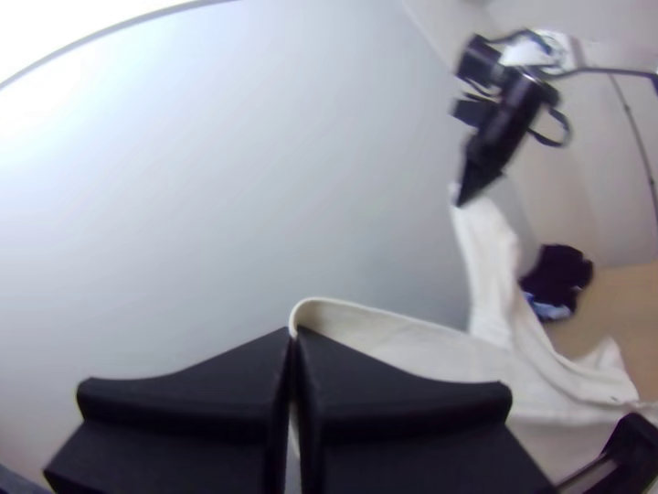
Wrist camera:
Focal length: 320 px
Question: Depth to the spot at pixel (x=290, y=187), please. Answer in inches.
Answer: ~27.0 in

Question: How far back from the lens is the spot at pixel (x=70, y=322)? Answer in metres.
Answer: ~0.460 m

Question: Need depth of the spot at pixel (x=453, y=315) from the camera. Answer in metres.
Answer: ~0.808 m

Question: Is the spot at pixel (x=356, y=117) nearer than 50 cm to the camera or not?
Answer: no

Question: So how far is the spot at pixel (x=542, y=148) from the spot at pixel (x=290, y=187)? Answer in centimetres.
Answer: ~129.0 cm

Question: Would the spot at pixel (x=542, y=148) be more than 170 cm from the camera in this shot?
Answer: no

